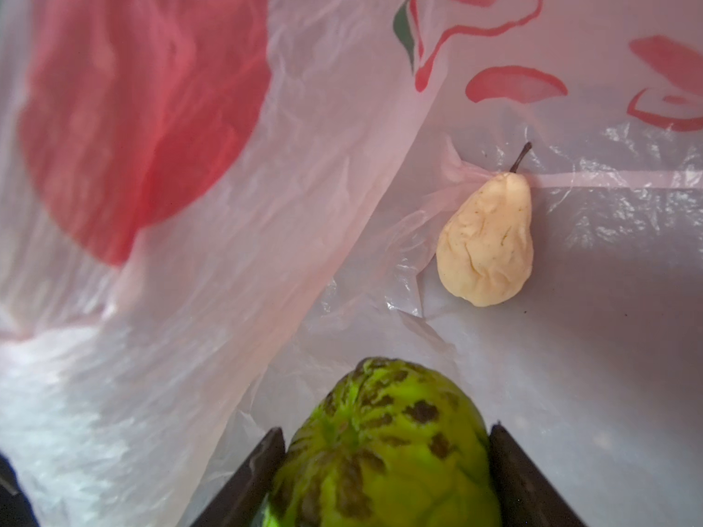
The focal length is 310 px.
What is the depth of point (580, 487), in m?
0.201
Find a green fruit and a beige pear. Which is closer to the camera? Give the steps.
Green fruit: pixel (389, 471), depth: about 7.0 cm
Beige pear: pixel (485, 243), depth: about 21.5 cm
Depths: 7.0 < 21.5
Answer: green fruit
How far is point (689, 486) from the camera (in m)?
0.180
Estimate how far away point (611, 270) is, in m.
0.219
